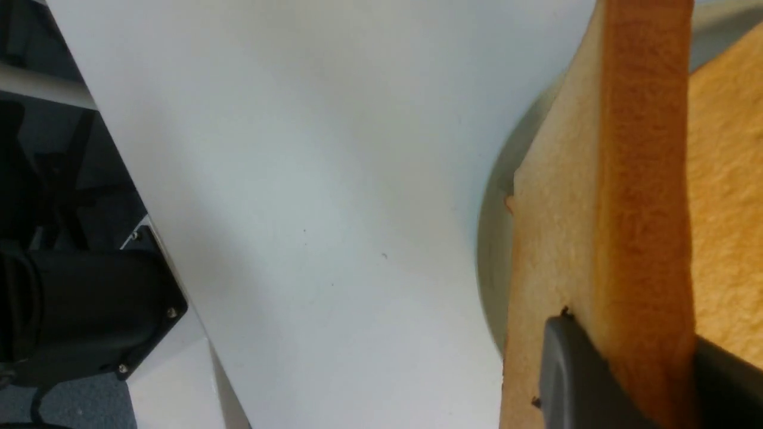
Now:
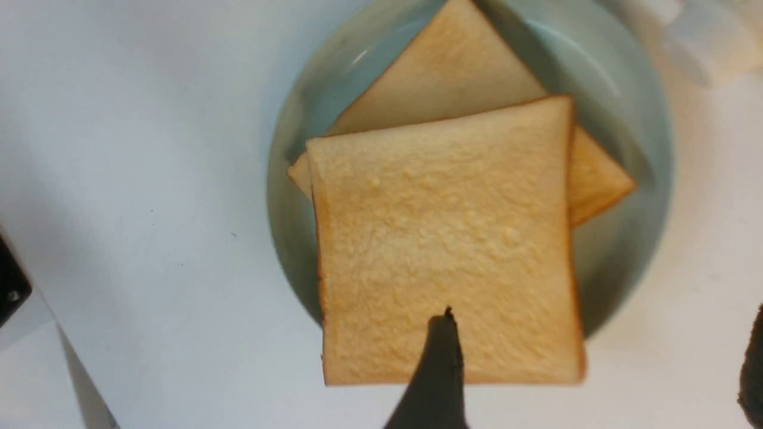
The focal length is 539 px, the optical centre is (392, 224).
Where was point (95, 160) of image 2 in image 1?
[249, 179]
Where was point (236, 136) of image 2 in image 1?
[390, 151]
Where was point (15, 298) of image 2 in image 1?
[173, 315]
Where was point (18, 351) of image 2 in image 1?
[173, 366]
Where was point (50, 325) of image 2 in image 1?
[203, 341]
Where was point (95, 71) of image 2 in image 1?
[250, 91]
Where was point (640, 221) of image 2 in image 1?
out of view
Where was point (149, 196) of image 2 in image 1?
[300, 215]
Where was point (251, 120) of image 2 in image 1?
[406, 134]
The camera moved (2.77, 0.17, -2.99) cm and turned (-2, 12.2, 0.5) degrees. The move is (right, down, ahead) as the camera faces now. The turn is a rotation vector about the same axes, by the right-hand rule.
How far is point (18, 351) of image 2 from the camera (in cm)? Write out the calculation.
Same point in image 1: (173, 366)
Lens distortion: small
With the camera's turn undone = (173, 366) rotated by (2, -12.2, -0.5) degrees = (28, 364)
Shift in y = 364 - 351 = 13 px
Pixels from centre = 364 - 224 = 140 px
Depth = (focal length * move down - pixels from centre * move ahead) / shift = (539 * 0.17 - 140 * (-2.99)) / 13 = (91.63 - (-418.6)) / 13 = 510.23 / 13 = 39.2 cm
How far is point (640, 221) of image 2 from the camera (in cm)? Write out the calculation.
Same point in image 1: out of view, so can't triangulate
Depth by eye: about 23.7 cm
